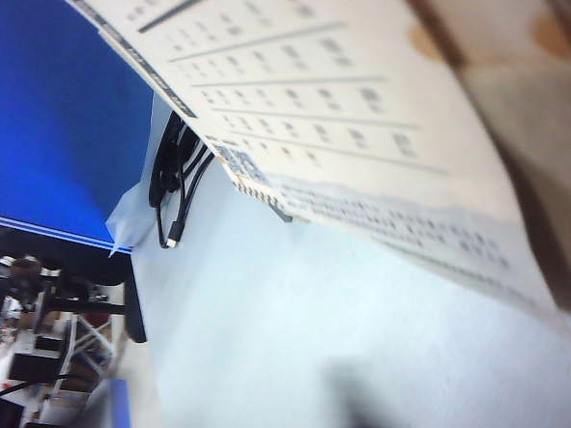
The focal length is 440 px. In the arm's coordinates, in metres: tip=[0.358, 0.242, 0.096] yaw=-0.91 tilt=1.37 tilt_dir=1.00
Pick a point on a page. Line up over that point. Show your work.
Page: pixel (310, 77)
Where the gripper would land: (448, 414)
Error right in the image ≈ 0.051 m (measured parallel to the ground, though from here the point appears left of the landing spot)
Error up in the image ≈ 0.038 m
Image right, in the arm's axes = (cos(yaw), sin(yaw)) = (cos(-0.91), sin(-0.91)) = (0.614, -0.790)
Image up, in the arm's axes = (-sin(yaw), cos(yaw)) = (0.790, 0.614)
Move = error right × image right + error up × image up = 0.051 × (0.614, -0.790) + 0.038 × (0.790, 0.614) = (0.061, -0.017) m
New position = tip + move = (0.358, 0.242) + (0.061, -0.017) = (0.419, 0.225) m
Distance to move = √(0.061² + (-0.017)²) = 0.063 m
Lined up before the move (within 0.02 m)? 0.063 ≥ 0.02, so no
